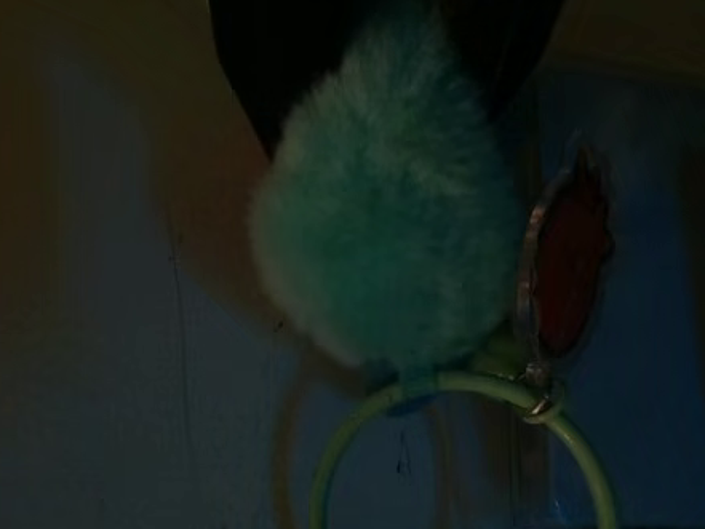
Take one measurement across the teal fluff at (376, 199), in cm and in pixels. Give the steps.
Physical span ≈ 3.8 cm
Edges: (326, 77), (444, 364)
Span in the image = √((444 − 326)² + (364 − 77)²) = 310 px
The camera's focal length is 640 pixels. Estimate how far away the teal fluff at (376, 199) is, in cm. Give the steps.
Distance = focal length × physical span ÷ span in the image = 640 × 3.8 ÷ 310 = 7.8 cm
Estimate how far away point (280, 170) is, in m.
0.079
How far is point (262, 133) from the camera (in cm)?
7.8
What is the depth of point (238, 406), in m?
0.108
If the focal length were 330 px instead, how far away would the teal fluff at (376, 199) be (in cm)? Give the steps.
Distance = focal length × physical span ÷ span in the image = 330 × 3.8 ÷ 310 = 4.0 cm
